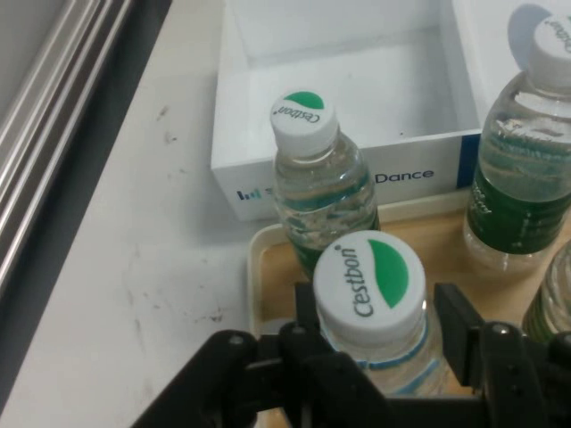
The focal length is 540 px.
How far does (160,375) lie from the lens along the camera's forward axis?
40.3 cm

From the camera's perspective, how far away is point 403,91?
0.49m

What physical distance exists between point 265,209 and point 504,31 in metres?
0.23

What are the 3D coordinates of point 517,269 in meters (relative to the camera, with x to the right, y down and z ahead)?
(0.158, 0.039, 0.372)

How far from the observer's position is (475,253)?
37.7 centimetres

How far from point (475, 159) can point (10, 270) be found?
1.587 feet

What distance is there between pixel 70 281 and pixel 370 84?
0.32m

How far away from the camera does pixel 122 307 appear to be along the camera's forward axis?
1.448 feet

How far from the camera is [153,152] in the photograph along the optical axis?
0.52m

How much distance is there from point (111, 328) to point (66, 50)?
449mm

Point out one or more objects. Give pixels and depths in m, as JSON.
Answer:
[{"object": "back bottle", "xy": [320, 187], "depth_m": 0.284}]

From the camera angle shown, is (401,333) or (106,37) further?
(106,37)

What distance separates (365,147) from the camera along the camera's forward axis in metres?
0.38

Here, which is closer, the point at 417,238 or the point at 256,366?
the point at 256,366

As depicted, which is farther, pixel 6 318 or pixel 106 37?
pixel 106 37

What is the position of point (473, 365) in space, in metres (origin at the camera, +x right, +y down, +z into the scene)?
(0.051, 0.041, 0.148)

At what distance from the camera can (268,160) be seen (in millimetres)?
389

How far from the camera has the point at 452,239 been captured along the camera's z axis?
1.332 feet
